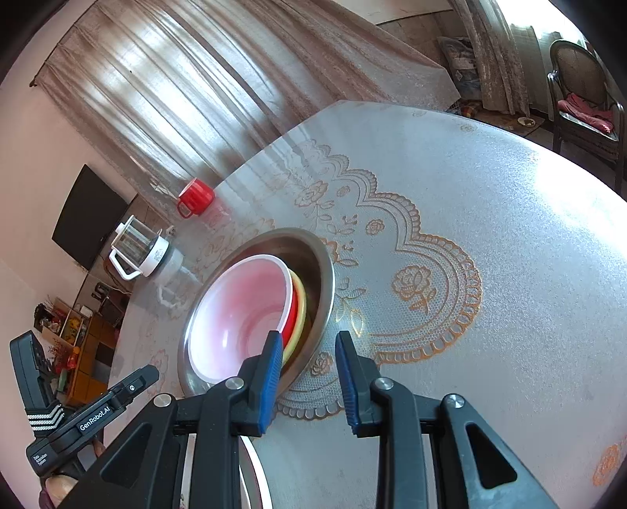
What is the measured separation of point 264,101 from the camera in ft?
4.452

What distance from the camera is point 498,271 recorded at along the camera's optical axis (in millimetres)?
138

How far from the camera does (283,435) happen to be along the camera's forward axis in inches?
6.26

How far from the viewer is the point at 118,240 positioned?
0.532 meters

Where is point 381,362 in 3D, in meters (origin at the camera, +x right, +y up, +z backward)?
(0.052, -0.063, -0.157)

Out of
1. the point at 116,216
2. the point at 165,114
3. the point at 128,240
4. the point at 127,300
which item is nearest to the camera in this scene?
the point at 128,240

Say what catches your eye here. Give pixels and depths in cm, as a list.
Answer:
- steel basin [327,270]: 16.2 cm

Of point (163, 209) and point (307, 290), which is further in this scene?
point (163, 209)

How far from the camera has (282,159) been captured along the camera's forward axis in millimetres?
522

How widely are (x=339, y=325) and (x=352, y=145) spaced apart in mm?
328

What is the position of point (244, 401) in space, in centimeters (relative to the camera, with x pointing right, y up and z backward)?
(-2.2, -4.4, -7.2)

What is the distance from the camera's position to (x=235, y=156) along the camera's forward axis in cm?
158.7

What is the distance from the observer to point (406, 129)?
1.030 ft

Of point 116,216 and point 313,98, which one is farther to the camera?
point 116,216

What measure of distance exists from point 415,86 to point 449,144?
1.554 m

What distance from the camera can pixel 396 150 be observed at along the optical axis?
294 mm

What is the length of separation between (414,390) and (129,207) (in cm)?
228.5

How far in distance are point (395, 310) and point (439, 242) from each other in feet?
0.237
